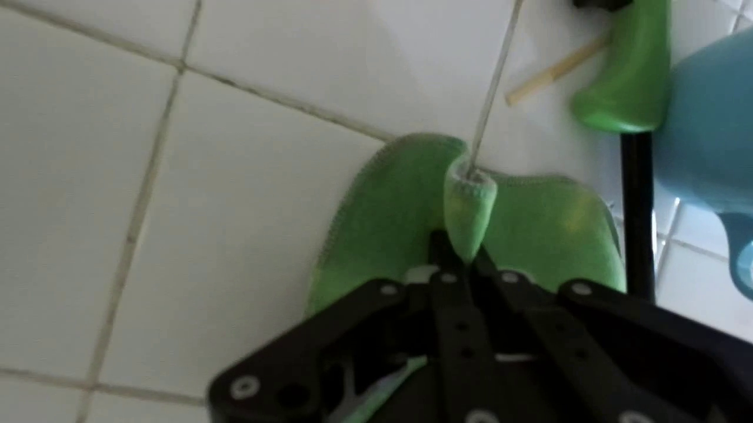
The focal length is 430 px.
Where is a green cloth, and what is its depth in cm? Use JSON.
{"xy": [550, 237], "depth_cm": 17.5}
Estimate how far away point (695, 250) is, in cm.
21.3
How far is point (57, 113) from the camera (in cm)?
13.7
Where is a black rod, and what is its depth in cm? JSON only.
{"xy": [636, 141], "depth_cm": 17.9}
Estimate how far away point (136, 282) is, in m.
0.148
